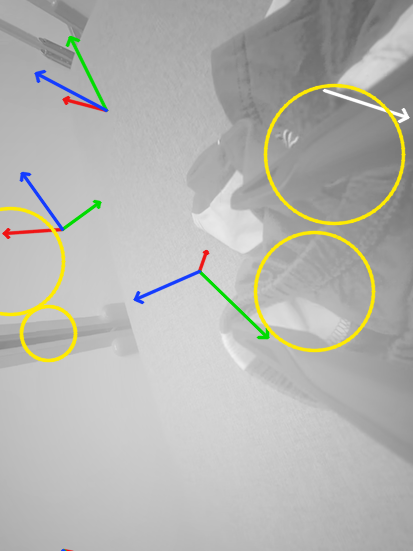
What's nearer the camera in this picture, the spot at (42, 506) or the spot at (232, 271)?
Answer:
The spot at (232, 271).
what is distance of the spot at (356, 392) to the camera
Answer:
Roughly 60 millimeters.
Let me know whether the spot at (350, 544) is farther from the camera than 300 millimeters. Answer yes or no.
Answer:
No.
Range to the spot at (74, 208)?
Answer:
Roughly 691 millimeters.
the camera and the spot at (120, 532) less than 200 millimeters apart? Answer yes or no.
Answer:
No.
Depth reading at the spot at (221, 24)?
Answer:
Roughly 213 millimeters.
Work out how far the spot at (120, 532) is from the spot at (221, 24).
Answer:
Roughly 617 millimeters.
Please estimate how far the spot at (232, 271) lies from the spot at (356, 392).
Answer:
Roughly 142 millimeters.
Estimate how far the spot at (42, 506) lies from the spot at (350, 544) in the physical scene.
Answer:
Roughly 406 millimeters.
